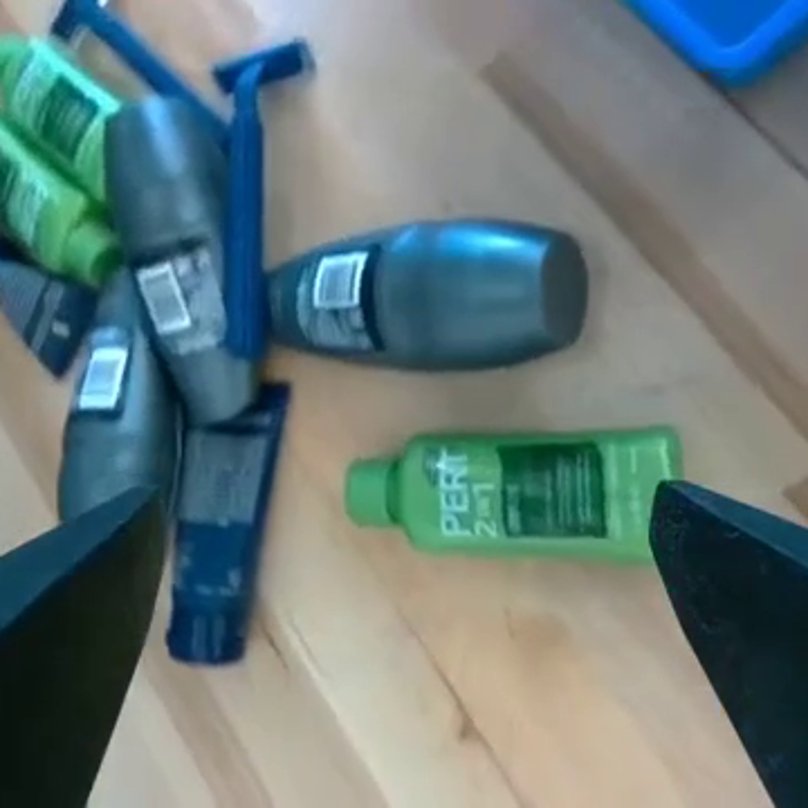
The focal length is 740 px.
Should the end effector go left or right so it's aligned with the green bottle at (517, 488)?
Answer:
right
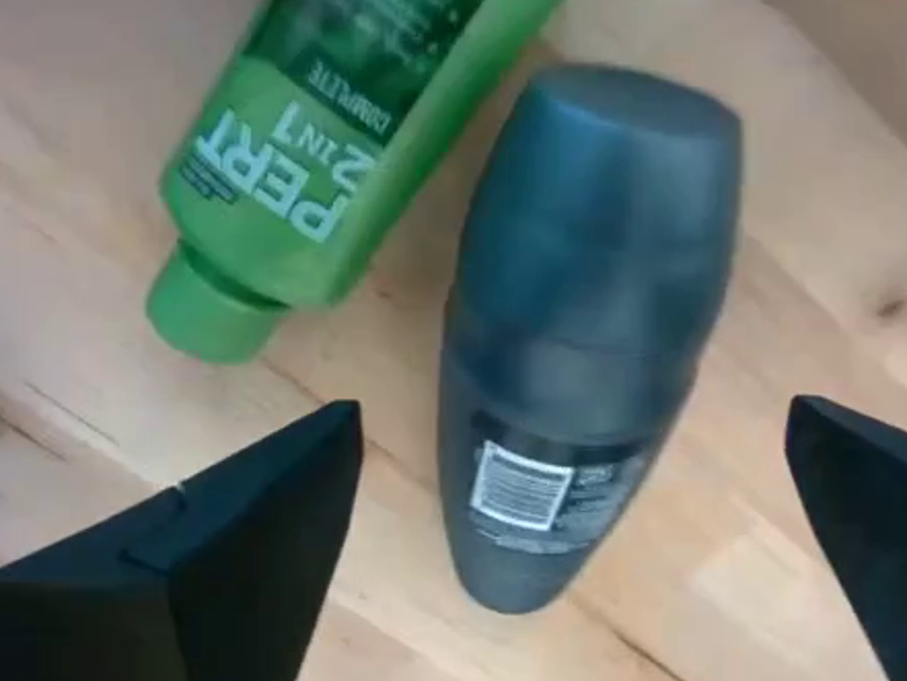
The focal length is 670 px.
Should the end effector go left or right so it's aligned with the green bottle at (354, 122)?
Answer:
left
